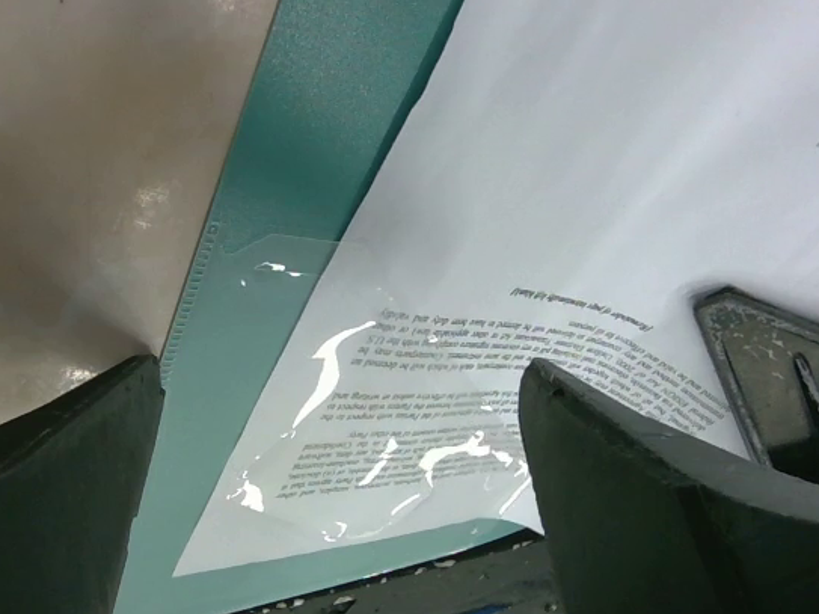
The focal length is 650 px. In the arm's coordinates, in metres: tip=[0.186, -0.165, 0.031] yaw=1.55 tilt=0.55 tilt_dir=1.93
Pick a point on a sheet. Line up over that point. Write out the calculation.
Sheet: at (679, 138)
Going straight down, the gripper lands at: (290, 320)
Offset right in the picture ~ 0.130 m
Offset up in the picture ~ 0.023 m
Picture right, in the arm's axes = (cos(yaw), sin(yaw)) = (cos(1.55), sin(1.55)) = (0.021, 1.000)
Picture up, in the arm's axes = (-sin(yaw), cos(yaw)) = (-1.000, 0.021)
Move = offset right * picture right + offset up * picture up = 0.130 * (0.021, 1.000) + 0.023 * (-1.000, 0.021) = (-0.020, 0.130) m
Goal = tip + move = (0.186, -0.165) + (-0.020, 0.130) = (0.166, -0.035) m
Distance to move = sqrt((-0.020)**2 + 0.130**2) = 0.132 m
Lined up already (within 0.02 m)? 0.132 >= 0.02, so no
